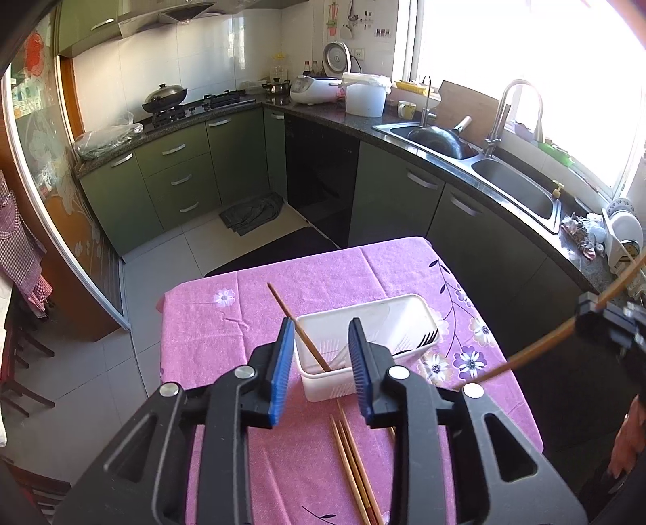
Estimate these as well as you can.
Tell me the distance from the viewpoint to pixel (x=245, y=183).
Answer:
Around 170.9 cm.
Determine whether the white utensil basket near (x=424, y=319) is positioned farther from the camera than the pink tablecloth near (x=210, y=331). Answer yes or no.
Answer:
No.
Pixel (x=452, y=297) or pixel (x=161, y=124), farther from camera?
Answer:
Pixel (x=161, y=124), it's more distant.
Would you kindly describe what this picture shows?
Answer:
The picture shows a kitchen with green cabinets and a dark countertop, where black grippers with blue tips are positioned over a table with a pink floral cloth, a white basket and several wooden chopsticks.
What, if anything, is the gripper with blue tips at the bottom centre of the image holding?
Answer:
The gripper is not holding anything, as its blue-tipped jaws are apart with nothing gripped between them.
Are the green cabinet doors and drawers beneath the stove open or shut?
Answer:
The green cabinet doors and drawers beneath the stove are shut.
Which object has the greater depth, pixel (x=123, y=231) or pixel (x=243, y=354)?
Answer:
Pixel (x=123, y=231), it's more distant.
